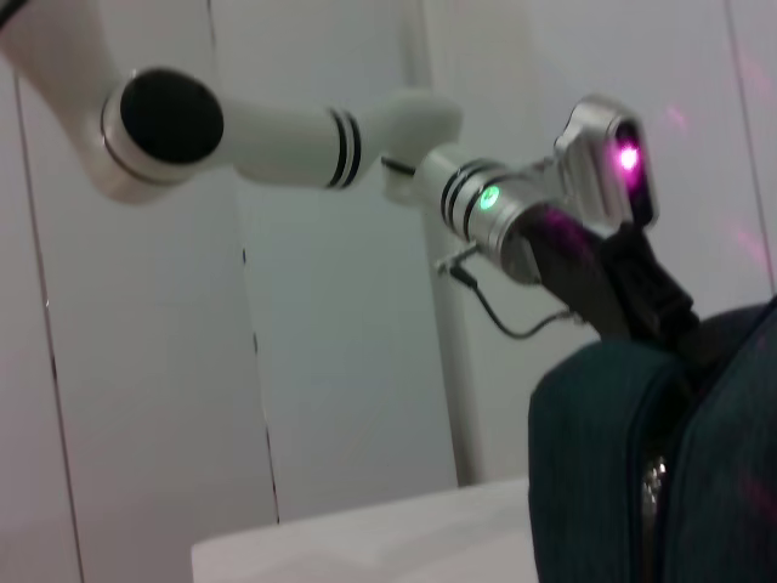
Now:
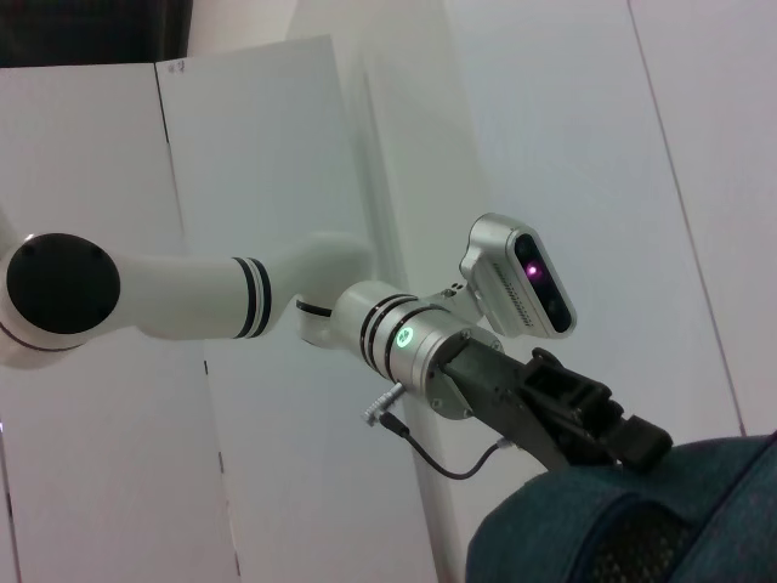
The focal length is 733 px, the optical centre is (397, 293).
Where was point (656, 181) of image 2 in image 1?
[722, 79]
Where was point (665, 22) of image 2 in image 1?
out of view
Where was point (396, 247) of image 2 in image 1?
hidden
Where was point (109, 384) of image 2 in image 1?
[152, 260]
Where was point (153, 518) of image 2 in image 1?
[191, 389]
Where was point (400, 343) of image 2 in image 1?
[482, 205]
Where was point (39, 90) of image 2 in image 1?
out of view
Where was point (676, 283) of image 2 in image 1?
[731, 183]
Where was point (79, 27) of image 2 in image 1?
out of view
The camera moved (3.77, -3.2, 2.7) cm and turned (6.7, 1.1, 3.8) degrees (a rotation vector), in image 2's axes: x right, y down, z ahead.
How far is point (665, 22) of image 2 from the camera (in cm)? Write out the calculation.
In image 1: out of view, so can't triangulate
Estimated depth ≈ 66.1 cm
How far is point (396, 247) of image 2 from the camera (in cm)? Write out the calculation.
In image 1: hidden, so can't triangulate
Estimated depth ≈ 130.5 cm
